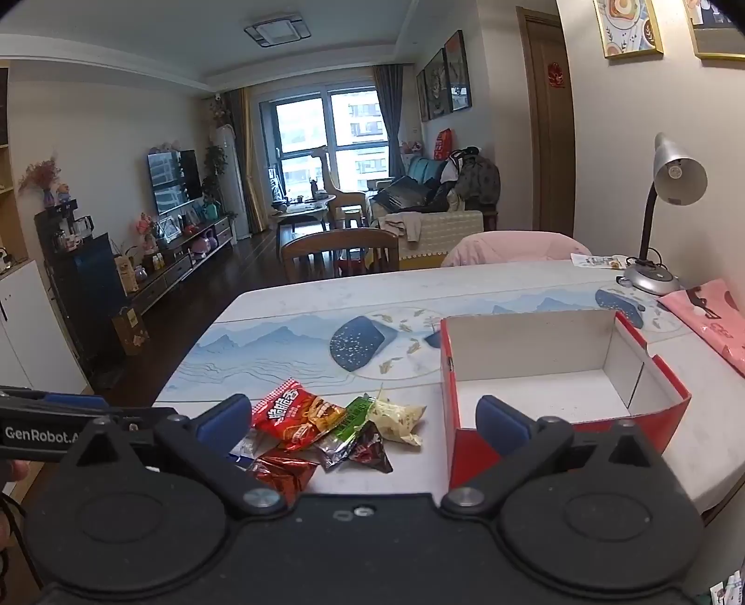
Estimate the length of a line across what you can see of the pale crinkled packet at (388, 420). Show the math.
True size ≈ 6.0 cm
Edges: (366, 417), (416, 425)
Size in the image = √((416 - 366)² + (425 - 417)²) = 51 px
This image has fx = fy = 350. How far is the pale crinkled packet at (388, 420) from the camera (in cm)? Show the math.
Depth = focal length · true size / size in the image = 350 · 6.0 / 51 = 41.2 cm
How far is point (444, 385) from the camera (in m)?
0.436
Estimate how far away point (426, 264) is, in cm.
229.0
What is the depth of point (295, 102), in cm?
438.4
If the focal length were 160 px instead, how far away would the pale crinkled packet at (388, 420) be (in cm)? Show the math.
Depth = focal length · true size / size in the image = 160 · 6.0 / 51 = 18.8 cm
